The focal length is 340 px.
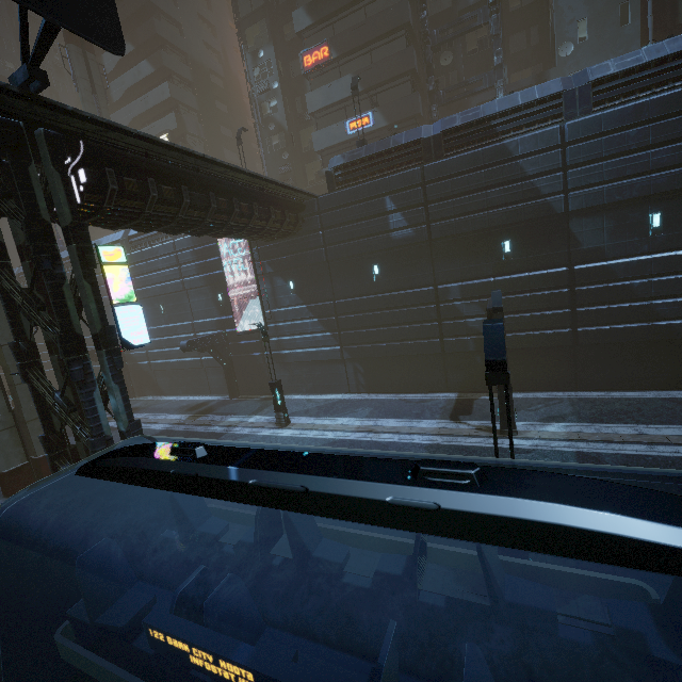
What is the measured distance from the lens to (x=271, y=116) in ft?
103

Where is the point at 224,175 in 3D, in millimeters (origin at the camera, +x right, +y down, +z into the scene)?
(-4940, -7016, 14438)

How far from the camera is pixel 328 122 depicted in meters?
28.2

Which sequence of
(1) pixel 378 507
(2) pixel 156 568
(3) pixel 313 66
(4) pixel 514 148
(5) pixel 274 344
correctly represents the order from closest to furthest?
(1) pixel 378 507, (2) pixel 156 568, (4) pixel 514 148, (5) pixel 274 344, (3) pixel 313 66

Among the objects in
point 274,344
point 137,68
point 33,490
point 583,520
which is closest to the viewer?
point 583,520

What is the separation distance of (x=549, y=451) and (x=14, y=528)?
540 inches

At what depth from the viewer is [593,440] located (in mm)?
12094

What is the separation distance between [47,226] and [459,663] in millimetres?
12054

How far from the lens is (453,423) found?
15156 millimetres

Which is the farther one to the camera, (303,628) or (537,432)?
(537,432)

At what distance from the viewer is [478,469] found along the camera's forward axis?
245 centimetres

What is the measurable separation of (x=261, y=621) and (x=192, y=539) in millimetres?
1966

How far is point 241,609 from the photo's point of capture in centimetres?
316

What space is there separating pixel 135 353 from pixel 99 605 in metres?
29.6

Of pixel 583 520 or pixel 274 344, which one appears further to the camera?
pixel 274 344

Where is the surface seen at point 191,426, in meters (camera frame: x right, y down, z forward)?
(-8.93, 5.12, 20.34)

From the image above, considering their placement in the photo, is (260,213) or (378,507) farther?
(260,213)

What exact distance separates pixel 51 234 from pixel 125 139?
3.71 m

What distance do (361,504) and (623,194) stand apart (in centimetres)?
1775

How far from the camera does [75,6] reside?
7.30 m

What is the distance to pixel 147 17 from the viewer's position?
120 ft

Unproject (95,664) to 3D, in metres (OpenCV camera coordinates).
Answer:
(-2.36, 3.11, 3.28)

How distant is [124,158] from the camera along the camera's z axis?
33.7ft
